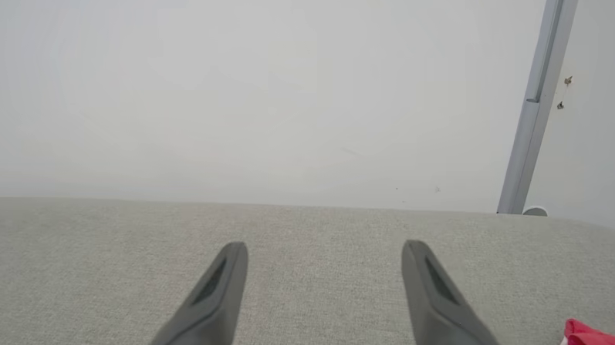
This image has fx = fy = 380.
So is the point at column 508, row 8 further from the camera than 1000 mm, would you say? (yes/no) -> no
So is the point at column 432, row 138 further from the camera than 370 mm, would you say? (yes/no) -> yes
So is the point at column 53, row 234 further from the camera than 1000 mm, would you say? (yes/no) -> no
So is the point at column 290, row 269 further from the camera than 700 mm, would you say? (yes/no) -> no
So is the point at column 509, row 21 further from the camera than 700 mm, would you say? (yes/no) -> no
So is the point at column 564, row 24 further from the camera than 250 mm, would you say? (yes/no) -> yes
